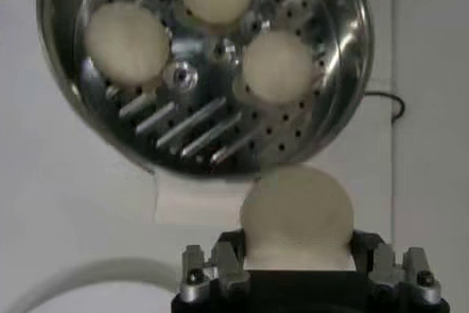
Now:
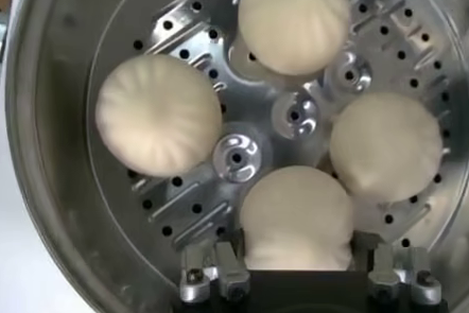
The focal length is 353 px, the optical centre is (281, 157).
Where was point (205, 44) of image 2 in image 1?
[156, 3]
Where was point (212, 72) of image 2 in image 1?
[163, 22]
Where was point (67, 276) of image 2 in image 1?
[75, 108]
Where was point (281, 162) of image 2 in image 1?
[212, 80]
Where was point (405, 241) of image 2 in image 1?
[298, 132]
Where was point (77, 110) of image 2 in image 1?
[71, 36]
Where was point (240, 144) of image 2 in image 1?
[182, 67]
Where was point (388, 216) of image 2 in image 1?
[285, 116]
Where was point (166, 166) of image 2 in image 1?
[132, 69]
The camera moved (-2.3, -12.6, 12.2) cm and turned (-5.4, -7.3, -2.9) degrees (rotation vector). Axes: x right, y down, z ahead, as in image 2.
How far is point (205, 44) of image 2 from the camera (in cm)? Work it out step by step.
In image 1: (156, 3)
Lens distortion: small
Corrected for the turn = (156, 3) rotated by (5.4, 7.3, 2.9) degrees = (209, -37)
Shift in y = -37 - 44 = -81 px
Pixels from centre = -37 - 157 = -194 px
Depth = (focal length * move down - pixels from centre * move ahead) / shift = (353 * (-12.6) - (-194) * 12.2) / (-81) = (-4447.8 - (-2366.8)) / (-81) = -2081 / (-81) = 25.7 cm
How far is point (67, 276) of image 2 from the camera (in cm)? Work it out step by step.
In image 1: (75, 108)
Lens distortion: small
Corrected for the turn = (75, 108) rotated by (5.4, 7.3, 2.9) degrees = (132, 69)
Shift in y = 69 - 276 = -207 px
Pixels from centre = 69 - 157 = -88 px
Depth = (focal length * move down - pixels from centre * move ahead) / shift = (353 * (-12.6) - (-88) * 12.2) / (-207) = (-4447.8 - (-1073.6)) / (-207) = -3374.2 / (-207) = 16.3 cm
